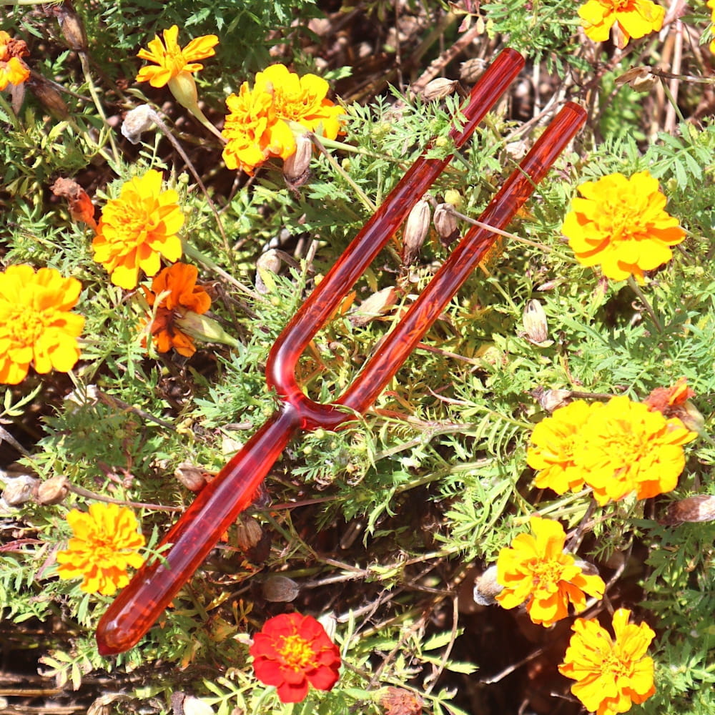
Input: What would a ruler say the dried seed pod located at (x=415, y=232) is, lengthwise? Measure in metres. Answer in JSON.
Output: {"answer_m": 0.026}
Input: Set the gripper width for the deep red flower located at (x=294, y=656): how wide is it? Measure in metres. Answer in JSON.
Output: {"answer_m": 0.031}
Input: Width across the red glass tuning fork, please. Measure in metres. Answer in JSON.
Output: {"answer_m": 0.040}
